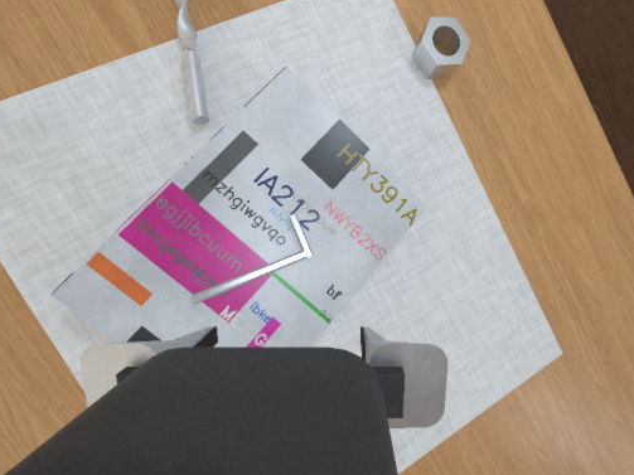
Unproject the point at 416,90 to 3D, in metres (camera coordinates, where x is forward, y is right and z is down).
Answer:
(0.268, 0.089, -0.126)

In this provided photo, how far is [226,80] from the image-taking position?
25.3 centimetres

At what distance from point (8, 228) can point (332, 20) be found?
0.915 feet

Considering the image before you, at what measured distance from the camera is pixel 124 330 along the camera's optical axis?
20.0 cm

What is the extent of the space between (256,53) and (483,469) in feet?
1.314

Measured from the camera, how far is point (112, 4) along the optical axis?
0.252 m

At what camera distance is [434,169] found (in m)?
0.263

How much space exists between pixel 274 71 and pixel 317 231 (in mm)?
136

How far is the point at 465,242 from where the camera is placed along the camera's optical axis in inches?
10.26

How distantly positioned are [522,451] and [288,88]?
366mm

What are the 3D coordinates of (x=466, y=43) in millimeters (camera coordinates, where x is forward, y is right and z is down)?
(254, 126, -159)

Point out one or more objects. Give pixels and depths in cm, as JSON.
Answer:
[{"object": "nut", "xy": [445, 39], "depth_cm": 26.5}, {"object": "book", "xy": [250, 232], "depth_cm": 21.2}, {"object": "hex key", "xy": [264, 268], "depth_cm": 20.6}]

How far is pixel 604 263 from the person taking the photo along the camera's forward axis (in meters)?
0.275

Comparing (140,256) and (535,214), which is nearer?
(140,256)

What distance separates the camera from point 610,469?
0.844ft

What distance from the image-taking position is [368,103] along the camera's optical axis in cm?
26.3
